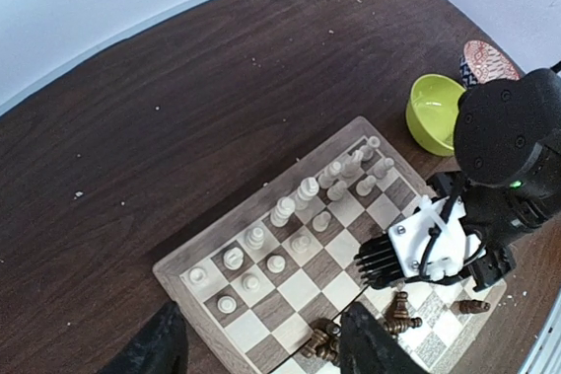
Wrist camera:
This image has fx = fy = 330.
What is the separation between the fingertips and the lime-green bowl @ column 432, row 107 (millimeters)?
It measures 417 mm.
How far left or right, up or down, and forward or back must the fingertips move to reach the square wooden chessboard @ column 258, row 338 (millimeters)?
That's 4 mm left, 179 mm down and 107 mm forward.
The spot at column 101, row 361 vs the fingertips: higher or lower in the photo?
The spot at column 101, row 361 is lower in the photo.
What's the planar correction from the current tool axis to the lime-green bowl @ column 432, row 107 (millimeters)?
In the gripper's frame, pointing the fingers straight at the lime-green bowl @ column 432, row 107 calls for a shift of 235 mm right and 36 mm down.
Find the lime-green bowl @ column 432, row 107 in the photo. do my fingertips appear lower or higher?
In the photo, the fingertips appear lower than the lime-green bowl @ column 432, row 107.
